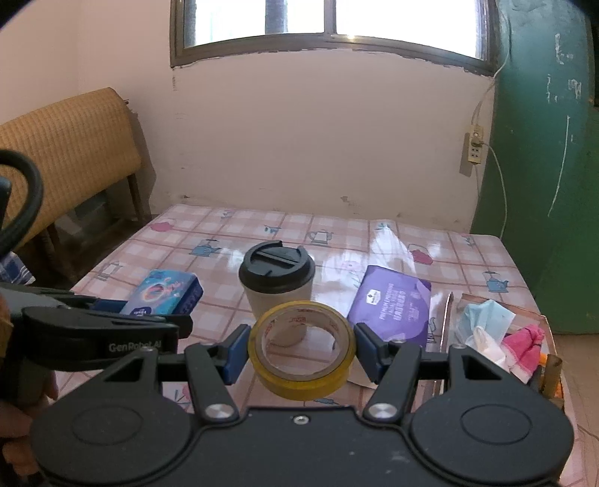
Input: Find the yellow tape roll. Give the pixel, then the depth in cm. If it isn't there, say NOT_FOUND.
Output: (301, 348), 36.2 cm
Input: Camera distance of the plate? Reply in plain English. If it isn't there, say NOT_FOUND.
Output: NOT_FOUND
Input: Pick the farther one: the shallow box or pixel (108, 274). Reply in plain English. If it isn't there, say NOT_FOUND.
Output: Of the shallow box and pixel (108, 274), the one with the larger depth is pixel (108, 274).
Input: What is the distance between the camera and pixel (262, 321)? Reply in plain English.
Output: The estimated depth of pixel (262, 321) from the camera is 14.3 cm.
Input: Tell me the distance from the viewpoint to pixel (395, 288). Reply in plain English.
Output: The distance between the lens and pixel (395, 288) is 34.8 cm.
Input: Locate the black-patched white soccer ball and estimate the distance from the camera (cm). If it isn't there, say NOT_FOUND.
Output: NOT_FOUND
